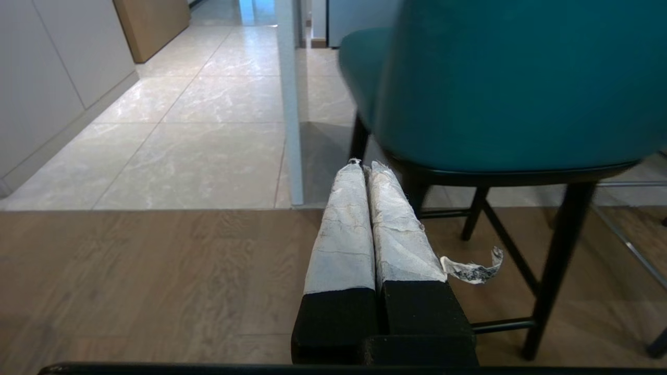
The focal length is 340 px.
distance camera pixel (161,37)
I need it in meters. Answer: I'd estimate 2.507 m.
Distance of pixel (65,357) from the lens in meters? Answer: It's roughly 0.761 m from the lens.
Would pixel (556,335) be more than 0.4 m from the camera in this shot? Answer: Yes.
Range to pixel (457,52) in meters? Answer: Roughly 0.295 m from the viewpoint.
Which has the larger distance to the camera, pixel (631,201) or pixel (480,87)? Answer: The farther one is pixel (631,201).
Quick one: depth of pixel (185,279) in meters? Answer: 0.928 m, roughly.
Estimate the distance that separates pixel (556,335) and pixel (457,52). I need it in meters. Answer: They're about 0.845 m apart.
